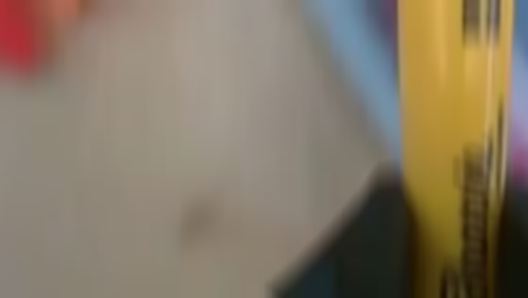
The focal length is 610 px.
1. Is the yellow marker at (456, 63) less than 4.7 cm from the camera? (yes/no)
No.
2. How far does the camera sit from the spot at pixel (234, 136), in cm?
The spot at pixel (234, 136) sits about 17.1 cm away.
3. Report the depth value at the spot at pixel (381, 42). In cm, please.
I'd say 15.5 cm.
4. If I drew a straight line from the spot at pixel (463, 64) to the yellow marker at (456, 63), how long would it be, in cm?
About 0.1 cm, straight-line.
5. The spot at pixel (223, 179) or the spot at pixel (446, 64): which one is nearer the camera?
The nearer one is the spot at pixel (446, 64).
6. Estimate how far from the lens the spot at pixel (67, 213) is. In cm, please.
Somewhere near 17.0 cm.
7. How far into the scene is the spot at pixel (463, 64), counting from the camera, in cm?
8.6 cm from the camera.
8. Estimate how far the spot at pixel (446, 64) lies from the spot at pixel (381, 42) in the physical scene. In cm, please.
About 7.0 cm.
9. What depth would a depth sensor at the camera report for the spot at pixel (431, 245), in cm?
9.4 cm or so.
